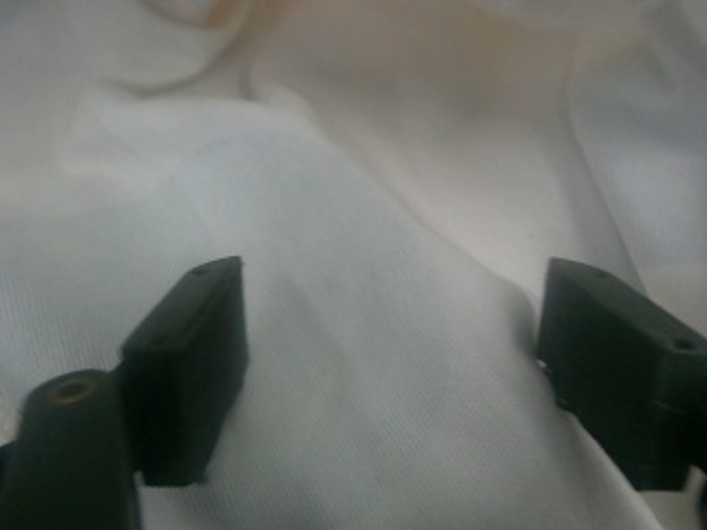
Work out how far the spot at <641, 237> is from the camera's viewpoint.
Approx. 15.6 cm

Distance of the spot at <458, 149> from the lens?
Approx. 16.7 cm

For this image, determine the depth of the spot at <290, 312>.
Approx. 12.9 cm

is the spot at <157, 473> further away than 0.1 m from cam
No

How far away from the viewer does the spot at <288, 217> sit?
Approx. 14.2 cm

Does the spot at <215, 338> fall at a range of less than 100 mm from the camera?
Yes

